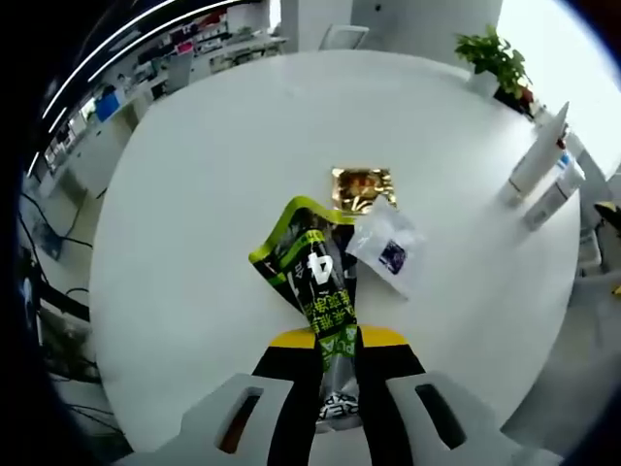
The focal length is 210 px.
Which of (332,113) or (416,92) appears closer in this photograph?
(332,113)

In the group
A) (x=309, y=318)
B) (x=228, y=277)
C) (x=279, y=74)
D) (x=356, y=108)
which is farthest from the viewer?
(x=279, y=74)

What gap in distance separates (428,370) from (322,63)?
2.493 feet

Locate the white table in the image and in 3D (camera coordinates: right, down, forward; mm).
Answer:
[194,195], at (-160, -51, 198)

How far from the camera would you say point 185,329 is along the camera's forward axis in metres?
0.13

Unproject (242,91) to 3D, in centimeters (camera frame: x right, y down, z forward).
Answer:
(-20.8, -34.5, 35.6)

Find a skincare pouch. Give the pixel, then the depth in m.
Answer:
(321, 291), 0.099 m

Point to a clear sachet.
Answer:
(386,249)

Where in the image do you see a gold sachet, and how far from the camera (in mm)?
(362, 184), 206 mm

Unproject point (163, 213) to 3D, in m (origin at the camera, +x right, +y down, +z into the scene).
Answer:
(-0.203, -0.031, 0.186)

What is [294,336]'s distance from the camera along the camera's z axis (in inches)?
3.64

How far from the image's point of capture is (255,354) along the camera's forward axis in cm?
12.7

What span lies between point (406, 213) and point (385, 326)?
0.358 feet

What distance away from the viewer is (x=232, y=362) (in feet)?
0.40

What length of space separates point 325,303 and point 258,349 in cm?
7.8

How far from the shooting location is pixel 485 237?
18.0cm

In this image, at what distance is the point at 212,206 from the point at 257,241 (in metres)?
0.07

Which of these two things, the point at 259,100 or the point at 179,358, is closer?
the point at 179,358

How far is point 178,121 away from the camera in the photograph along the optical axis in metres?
0.31

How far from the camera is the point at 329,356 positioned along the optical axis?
0.290ft

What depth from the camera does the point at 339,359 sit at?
0.09 meters
